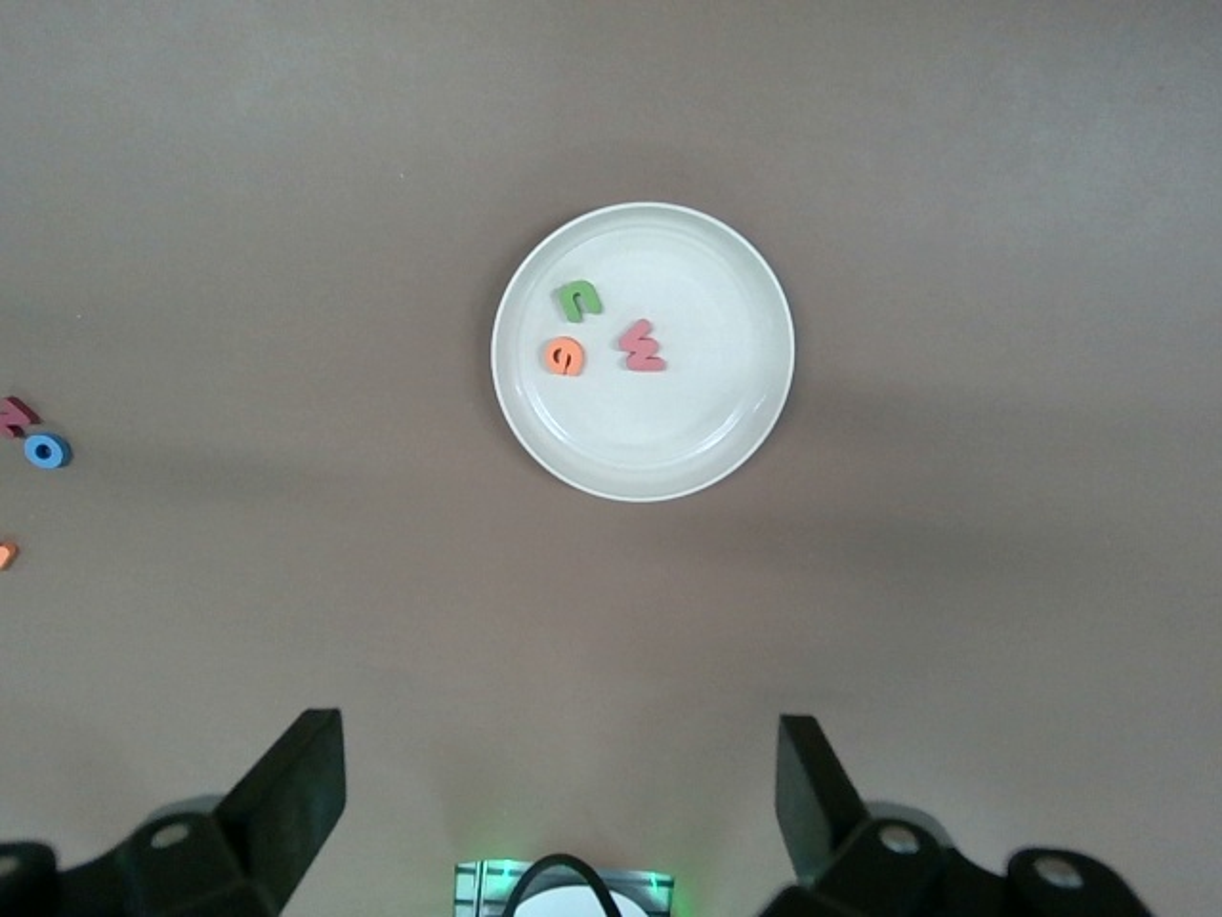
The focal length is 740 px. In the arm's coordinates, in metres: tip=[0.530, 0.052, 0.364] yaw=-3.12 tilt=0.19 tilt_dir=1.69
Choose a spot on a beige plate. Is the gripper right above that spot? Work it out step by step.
Beige plate: at (726, 438)
Where the gripper would land: (583, 388)
Offset right in the picture ≈ 0.098 m
Offset up in the picture ≈ -0.036 m
Picture right, in the arm's axes = (cos(yaw), sin(yaw)) = (cos(-3.12), sin(-3.12)) = (-1.000, -0.022)
Picture up, in the arm's axes = (-sin(yaw), cos(yaw)) = (0.022, -1.000)
Move = offset right × picture right + offset up × picture up = 0.098 × (-1.000, -0.022) + (-0.036) × (0.022, -1.000) = (-0.099, 0.034) m
Target = tip + move = (0.530, 0.052) + (-0.099, 0.034) = (0.431, 0.086) m
Length of the move = √((-0.099)² + 0.034²) = 0.105 m
Lined up (within 0.02 m)? 0.105 ≥ 0.02, so no
